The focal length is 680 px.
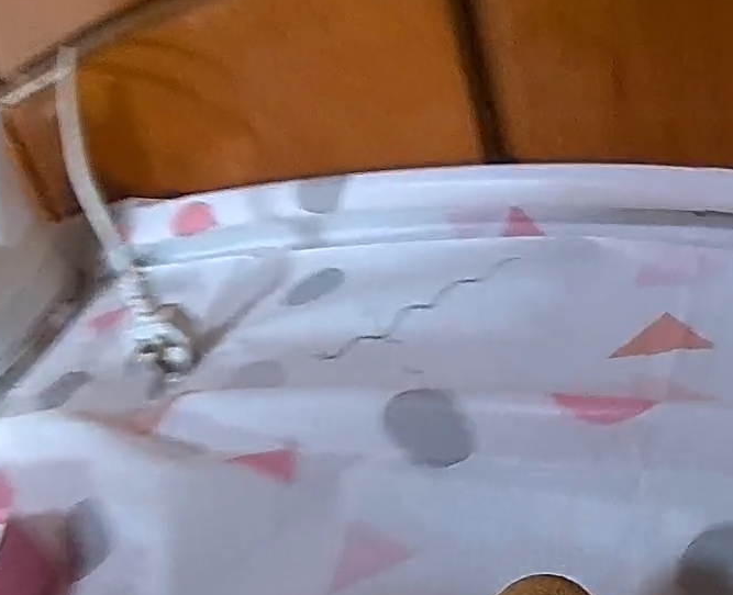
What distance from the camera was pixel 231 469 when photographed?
0.712 ft

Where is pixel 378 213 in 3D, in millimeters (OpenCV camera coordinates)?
(5, -40, 322)

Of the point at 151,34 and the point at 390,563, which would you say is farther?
the point at 151,34

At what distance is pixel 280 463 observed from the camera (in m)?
0.217

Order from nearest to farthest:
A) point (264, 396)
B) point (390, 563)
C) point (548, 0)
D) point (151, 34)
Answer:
point (390, 563) < point (264, 396) < point (548, 0) < point (151, 34)

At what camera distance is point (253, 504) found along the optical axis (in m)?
0.206

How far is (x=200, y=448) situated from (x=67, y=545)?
0.212ft

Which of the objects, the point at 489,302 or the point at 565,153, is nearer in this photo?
the point at 489,302

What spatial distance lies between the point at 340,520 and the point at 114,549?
8.3 centimetres

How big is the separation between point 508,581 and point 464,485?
0.035m

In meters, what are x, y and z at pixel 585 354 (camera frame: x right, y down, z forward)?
(0.073, 0.018, 0.219)

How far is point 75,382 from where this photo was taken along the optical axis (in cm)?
33.2

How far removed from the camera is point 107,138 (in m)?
0.437

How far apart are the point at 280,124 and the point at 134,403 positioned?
17.1 centimetres

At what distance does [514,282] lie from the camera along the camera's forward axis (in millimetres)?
260

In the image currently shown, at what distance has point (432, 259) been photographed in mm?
295

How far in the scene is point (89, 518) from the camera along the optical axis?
0.224 m

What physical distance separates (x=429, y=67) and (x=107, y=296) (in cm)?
23.2

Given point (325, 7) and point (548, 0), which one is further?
point (325, 7)

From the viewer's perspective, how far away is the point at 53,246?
0.427 metres

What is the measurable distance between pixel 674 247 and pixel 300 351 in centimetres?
15.4

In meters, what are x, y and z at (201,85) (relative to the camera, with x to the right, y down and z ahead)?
(-0.101, -0.128, 0.380)

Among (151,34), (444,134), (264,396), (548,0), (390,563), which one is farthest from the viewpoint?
(151,34)
